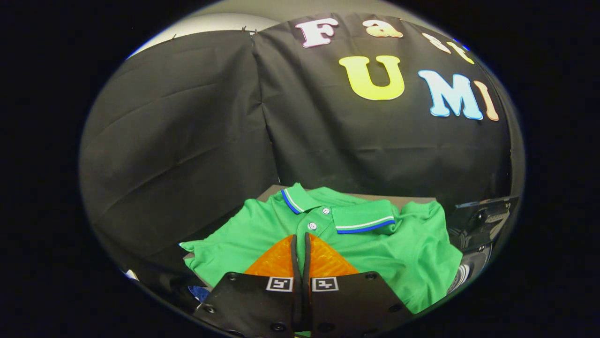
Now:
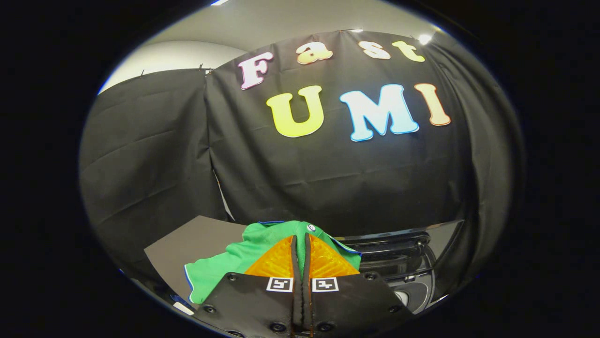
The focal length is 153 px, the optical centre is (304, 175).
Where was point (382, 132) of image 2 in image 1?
[457, 113]
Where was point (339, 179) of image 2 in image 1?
[416, 151]
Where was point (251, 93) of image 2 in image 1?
[317, 51]
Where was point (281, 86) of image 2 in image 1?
[353, 49]
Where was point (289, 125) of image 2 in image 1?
[368, 87]
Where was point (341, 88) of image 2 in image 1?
[418, 65]
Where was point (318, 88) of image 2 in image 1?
[397, 59]
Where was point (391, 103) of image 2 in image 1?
[462, 89]
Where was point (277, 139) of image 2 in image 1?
[351, 99]
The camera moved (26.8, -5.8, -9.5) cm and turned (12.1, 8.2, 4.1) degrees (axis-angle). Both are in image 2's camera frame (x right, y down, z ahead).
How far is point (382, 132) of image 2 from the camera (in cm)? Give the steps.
Match in image 1: (457, 113)
Lens distortion: too large to triangulate
Depth ≈ 65.3 cm
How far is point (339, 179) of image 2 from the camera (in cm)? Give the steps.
Match in image 1: (416, 151)
Lens distortion: too large to triangulate
Depth ≈ 79.2 cm
